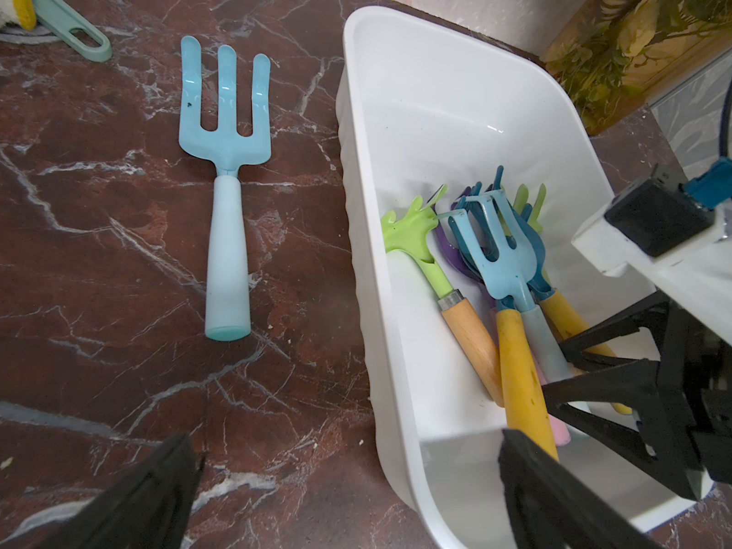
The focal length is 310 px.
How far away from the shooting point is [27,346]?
0.482ft

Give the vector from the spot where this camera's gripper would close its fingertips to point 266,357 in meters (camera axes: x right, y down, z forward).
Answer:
(-0.057, 0.000, 0.098)

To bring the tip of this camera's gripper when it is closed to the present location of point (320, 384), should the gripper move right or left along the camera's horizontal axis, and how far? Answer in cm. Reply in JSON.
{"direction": "left", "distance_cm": 2.5}

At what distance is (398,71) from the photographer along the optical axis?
0.954 feet

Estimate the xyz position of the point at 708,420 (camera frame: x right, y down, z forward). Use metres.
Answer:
(0.162, 0.065, 0.158)

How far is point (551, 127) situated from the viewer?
0.331 meters

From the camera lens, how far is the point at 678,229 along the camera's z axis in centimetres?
14.8

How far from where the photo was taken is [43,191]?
0.171 m

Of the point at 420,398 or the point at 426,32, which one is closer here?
the point at 420,398

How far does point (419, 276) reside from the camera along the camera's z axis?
0.261 m

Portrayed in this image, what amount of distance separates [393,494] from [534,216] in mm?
267

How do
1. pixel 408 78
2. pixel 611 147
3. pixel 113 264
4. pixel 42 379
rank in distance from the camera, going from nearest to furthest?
pixel 42 379 → pixel 113 264 → pixel 408 78 → pixel 611 147

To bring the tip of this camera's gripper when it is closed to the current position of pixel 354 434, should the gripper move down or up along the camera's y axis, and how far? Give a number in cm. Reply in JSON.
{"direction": "down", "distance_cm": 4.7}

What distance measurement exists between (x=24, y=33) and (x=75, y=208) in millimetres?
134

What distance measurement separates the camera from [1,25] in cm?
18.3

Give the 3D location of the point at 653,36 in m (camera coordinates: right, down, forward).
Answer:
(0.337, -0.262, 0.384)

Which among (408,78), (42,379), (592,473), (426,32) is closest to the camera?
(42,379)

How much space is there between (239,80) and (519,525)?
31.6 centimetres

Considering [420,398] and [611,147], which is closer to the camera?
[420,398]

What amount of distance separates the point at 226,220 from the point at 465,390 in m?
0.208

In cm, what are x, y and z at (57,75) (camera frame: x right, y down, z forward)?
(-21.2, -12.8, 19.6)

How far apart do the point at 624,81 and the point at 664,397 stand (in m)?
0.452

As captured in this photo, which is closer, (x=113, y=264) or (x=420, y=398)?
(x=113, y=264)

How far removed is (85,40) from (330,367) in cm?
28.4

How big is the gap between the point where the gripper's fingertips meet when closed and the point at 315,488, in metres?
0.112

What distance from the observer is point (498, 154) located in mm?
360

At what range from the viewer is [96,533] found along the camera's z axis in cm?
5.7
